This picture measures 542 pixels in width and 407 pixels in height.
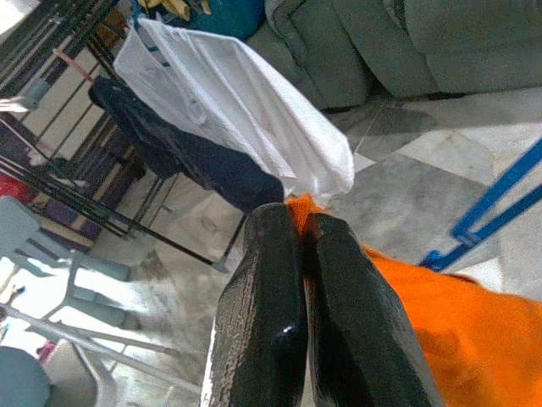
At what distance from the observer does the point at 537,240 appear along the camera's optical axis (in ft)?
2.481

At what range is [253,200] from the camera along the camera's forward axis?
0.620 metres

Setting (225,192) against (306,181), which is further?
(306,181)

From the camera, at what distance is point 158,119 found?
0.585 metres

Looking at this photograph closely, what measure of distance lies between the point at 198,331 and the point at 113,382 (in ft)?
1.281

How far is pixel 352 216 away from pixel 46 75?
2.681 ft

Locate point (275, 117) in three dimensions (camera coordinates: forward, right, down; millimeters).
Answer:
(771, 7, -194)

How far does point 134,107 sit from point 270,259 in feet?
1.991

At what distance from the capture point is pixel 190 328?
1.141 metres

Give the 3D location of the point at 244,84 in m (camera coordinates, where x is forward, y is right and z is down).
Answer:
(0.733, -0.061, -0.256)

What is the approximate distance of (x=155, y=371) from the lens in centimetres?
86.1

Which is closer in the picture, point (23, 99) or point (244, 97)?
point (23, 99)

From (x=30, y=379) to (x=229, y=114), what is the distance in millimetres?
745

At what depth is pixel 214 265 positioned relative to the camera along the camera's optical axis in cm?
116.9

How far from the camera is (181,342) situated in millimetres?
1129

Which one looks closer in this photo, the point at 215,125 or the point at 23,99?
the point at 23,99

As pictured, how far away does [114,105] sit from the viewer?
1.974ft
